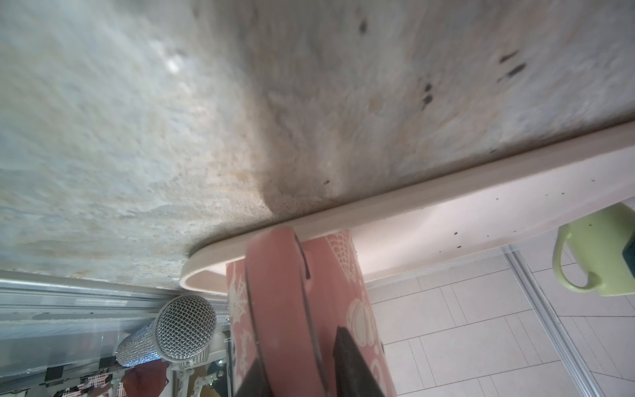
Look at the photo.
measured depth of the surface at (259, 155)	7.2 cm
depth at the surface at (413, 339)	73.4 cm
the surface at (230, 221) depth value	10.8 cm
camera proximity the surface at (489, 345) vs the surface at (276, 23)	the surface at (276, 23)
